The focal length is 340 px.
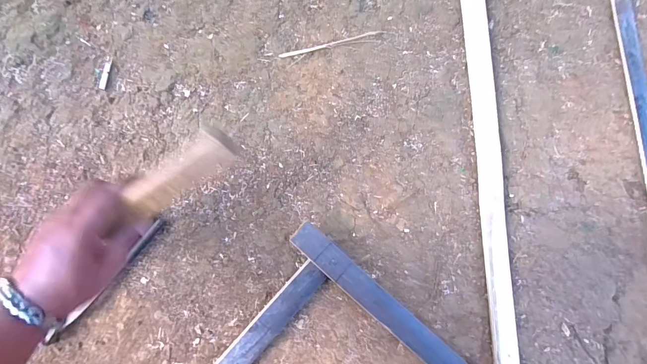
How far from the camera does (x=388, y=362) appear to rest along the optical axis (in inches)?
18.14

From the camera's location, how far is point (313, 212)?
18.92 inches

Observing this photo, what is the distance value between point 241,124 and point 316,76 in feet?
0.437

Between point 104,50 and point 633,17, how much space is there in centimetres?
79.8

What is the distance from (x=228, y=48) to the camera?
50.0cm

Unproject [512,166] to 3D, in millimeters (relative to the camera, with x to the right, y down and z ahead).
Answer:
(279, -23, 496)

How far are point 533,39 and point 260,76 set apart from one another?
423 millimetres

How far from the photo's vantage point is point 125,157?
0.486 m

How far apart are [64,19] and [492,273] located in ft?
2.398

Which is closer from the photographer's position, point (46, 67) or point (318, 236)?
point (318, 236)

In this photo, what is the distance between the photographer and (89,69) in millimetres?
502

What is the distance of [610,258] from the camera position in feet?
1.629

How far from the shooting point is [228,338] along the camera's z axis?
46.7 centimetres

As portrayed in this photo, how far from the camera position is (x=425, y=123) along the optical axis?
496 mm

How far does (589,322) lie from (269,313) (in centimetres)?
45.6

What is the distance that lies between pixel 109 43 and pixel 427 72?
0.482 metres

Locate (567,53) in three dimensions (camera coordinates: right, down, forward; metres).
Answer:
(0.376, -0.197, 0.515)

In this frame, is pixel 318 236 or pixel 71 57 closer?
pixel 318 236

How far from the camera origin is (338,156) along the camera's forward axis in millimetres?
494

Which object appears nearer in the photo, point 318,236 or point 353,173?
point 318,236

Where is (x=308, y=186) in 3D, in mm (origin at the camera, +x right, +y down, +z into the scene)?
(-22, 6, 488)
